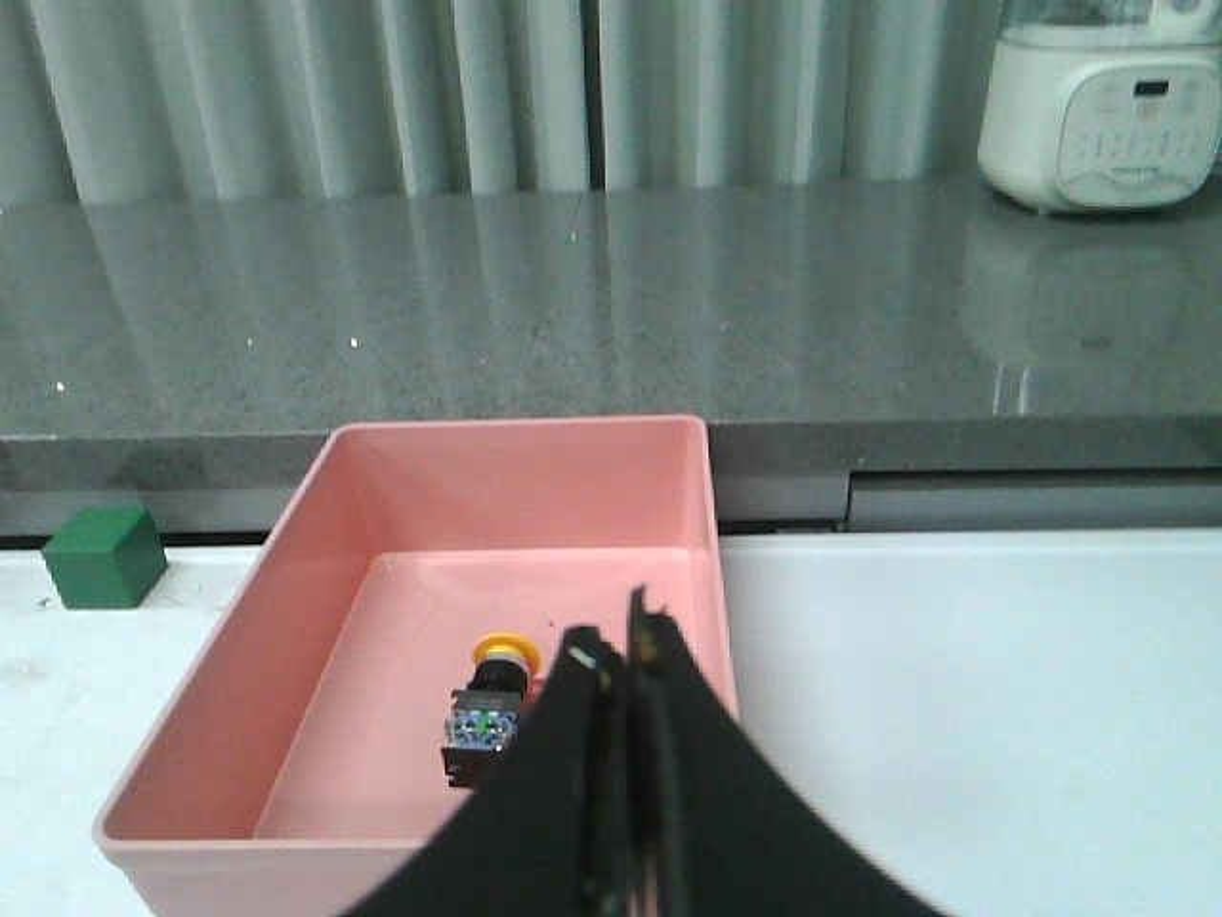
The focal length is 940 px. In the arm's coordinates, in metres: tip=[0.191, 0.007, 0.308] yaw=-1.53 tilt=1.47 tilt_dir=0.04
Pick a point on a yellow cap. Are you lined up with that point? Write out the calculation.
Yellow cap: pixel (503, 640)
Spot straight below the gripper: below the image
Gap right in the image ≈ -0.079 m
Gap up in the image ≈ 0.320 m
Image right, in the arm's axes = (cos(yaw), sin(yaw)) = (cos(-1.53), sin(-1.53)) = (0.041, -0.999)
Image up, in the arm's axes = (-sin(yaw), cos(yaw)) = (0.999, 0.041)
Move = gap right × image right + gap up × image up = -0.079 × (0.041, -0.999) + 0.320 × (0.999, 0.041) = (0.316, 0.092) m
Goal = tip + move = (0.191, 0.007) + (0.316, 0.092) = (0.507, 0.099) m
Distance to move = √(0.316² + 0.092²) = 0.329 m
Lined up (within 0.02 m)? 0.329 ≥ 0.02, so no
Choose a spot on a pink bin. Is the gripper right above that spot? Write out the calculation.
Pink bin: pixel (287, 782)
Spot straight below the gripper: below the image
Gap right in the image ≈ -0.186 m
Gap up in the image ≈ 0.262 m
Image right, in the arm's axes = (cos(yaw), sin(yaw)) = (cos(-1.53), sin(-1.53)) = (0.041, -0.999)
Image up, in the arm's axes = (-sin(yaw), cos(yaw)) = (0.999, 0.041)
Move = gap right × image right + gap up × image up = -0.186 × (0.041, -0.999) + 0.262 × (0.999, 0.041) = (0.254, 0.197) m
Goal = tip + move = (0.191, 0.007) + (0.254, 0.197) = (0.445, 0.204) m
Distance to move = √(0.254² + 0.197²) = 0.321 m
Lined up (within 0.02 m)? 0.321 ≥ 0.02, so no
